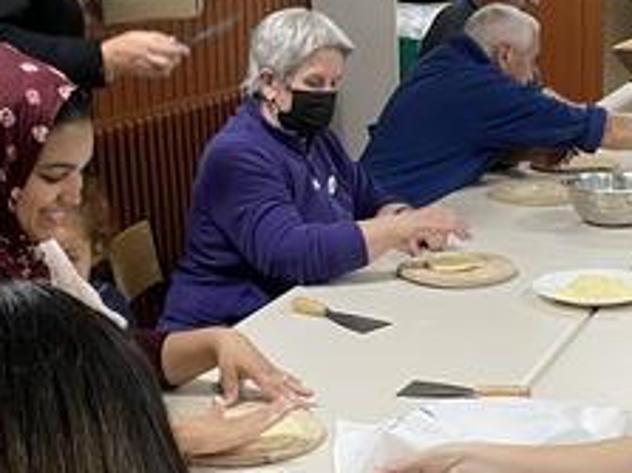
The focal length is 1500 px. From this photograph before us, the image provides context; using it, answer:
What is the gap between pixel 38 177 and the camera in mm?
2019

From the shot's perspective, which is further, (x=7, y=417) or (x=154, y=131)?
(x=154, y=131)

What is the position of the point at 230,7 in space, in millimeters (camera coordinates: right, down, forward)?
(-278, -760, 4968)

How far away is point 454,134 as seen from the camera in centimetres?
366

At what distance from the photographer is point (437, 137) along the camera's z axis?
144 inches

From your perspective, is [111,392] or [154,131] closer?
[111,392]

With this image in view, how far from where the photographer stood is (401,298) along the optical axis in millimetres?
2728

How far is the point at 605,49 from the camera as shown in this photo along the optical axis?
7110mm

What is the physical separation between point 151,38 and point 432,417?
4.33ft

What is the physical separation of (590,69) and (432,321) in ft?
15.6

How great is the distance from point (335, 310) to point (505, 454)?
101 cm

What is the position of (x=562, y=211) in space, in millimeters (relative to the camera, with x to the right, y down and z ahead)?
(568, -59, 3416)

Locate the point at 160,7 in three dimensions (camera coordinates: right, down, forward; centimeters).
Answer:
(-44, -66, 430)

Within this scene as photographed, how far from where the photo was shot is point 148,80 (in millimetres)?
4622

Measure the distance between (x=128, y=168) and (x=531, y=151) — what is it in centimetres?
131

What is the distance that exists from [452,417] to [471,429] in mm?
48

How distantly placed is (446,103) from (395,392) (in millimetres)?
1546

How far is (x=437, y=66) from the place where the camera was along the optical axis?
368cm

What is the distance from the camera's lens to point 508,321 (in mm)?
2558

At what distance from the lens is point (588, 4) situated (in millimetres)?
7003
